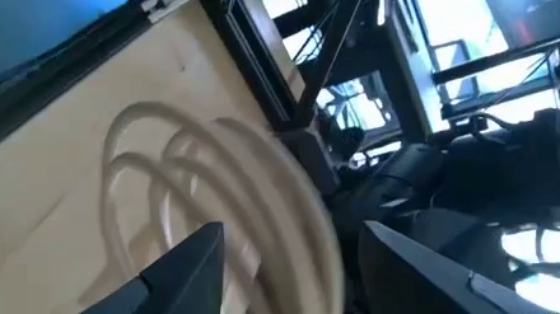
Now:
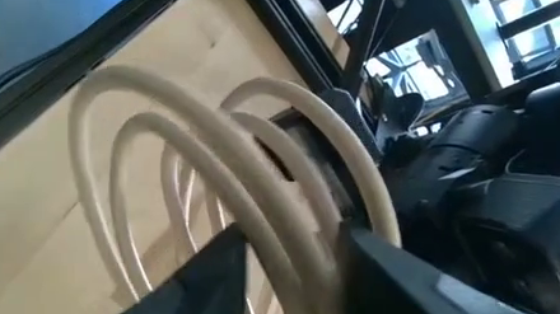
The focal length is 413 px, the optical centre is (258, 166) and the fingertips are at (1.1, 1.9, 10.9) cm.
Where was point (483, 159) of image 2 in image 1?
[414, 191]
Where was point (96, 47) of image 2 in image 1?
[79, 63]
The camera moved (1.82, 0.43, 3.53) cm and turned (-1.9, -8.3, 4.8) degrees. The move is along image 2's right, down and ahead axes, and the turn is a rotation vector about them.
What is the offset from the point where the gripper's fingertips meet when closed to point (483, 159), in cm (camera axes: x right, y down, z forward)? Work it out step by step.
Match in image 1: (414, 191)
Lens distortion: small
Corrected for the turn = (414, 191) rotated by (1.9, 8.3, -4.8) degrees = (488, 162)
Disparity in x = 488 − 483 = 5 px, too small to triangulate
Estimated depth ≈ 19.2 cm
Right of the camera = (x − centre x) × depth / focal length = (483 − 258) × 19.2 / 413 = 10.5 cm
Down from the camera = (y − centre y) × depth / focal length = (159 − 166) × 19.2 / 413 = -0.3 cm
From the fingertips = (right, down, depth) − fingertips = (10.5, -0.3, 19.2) − (1.1, 1.9, 10.9) = (9.4, -2.2, 8.3) cm
Is that point where the fingertips would close? no
